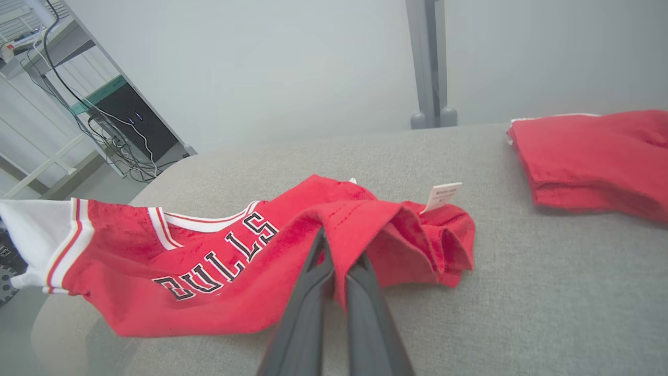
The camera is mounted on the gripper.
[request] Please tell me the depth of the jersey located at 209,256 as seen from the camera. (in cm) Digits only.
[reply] 31.5
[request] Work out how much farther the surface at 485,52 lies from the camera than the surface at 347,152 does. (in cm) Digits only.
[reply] 8.3
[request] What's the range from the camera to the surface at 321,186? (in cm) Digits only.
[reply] 31.7
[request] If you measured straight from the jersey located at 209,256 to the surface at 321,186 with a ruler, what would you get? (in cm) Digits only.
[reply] 16.3
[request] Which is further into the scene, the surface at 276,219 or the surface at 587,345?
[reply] surface at 276,219
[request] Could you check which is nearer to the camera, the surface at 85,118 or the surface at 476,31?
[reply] surface at 476,31
